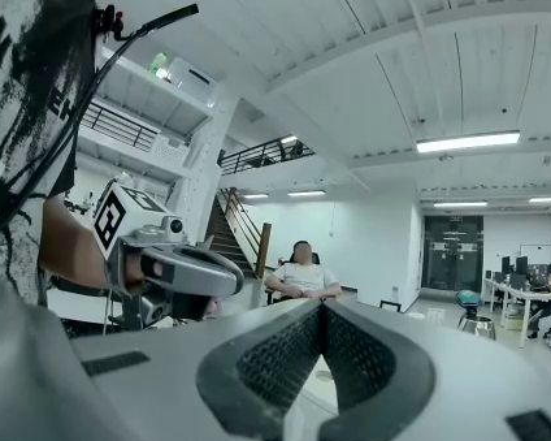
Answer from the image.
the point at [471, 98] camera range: 3.8 feet
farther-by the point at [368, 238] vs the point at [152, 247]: 12.7 feet
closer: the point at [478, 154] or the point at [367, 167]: The point at [478, 154]
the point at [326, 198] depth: 16.9 feet
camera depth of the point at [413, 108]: 5.6 feet
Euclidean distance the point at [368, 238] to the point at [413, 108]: 9.9 feet
